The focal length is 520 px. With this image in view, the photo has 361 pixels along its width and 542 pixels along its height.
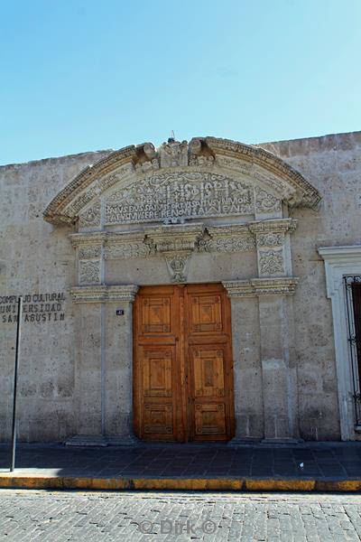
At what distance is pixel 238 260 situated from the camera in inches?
313

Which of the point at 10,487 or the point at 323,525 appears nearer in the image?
the point at 323,525

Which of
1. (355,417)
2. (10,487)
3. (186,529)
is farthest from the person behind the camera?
(355,417)

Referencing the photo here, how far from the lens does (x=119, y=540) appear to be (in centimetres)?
421

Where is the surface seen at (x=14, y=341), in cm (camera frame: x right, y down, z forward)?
(-275, 116, 863)

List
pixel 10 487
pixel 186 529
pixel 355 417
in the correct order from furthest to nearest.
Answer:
1. pixel 355 417
2. pixel 10 487
3. pixel 186 529

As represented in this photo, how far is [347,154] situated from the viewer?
796 centimetres

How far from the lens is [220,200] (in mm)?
8164

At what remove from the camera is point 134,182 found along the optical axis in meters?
8.52

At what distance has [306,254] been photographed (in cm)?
782

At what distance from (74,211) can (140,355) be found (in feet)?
8.40

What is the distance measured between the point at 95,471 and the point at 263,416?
101 inches

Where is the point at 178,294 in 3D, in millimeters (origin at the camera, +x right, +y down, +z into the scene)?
(-35, 376, 8180)

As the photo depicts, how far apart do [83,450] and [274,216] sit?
4476 millimetres

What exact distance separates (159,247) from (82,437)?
10.2ft

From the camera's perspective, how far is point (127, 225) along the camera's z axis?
27.6ft

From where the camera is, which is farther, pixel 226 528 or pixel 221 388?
pixel 221 388

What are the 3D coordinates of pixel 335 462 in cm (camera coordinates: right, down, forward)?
(188, 231, 631)

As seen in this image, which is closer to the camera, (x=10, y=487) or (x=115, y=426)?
(x=10, y=487)

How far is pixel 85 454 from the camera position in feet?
23.8

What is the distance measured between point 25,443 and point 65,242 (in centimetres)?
328

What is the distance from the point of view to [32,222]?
29.2 ft

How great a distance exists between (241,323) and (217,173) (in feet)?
7.85
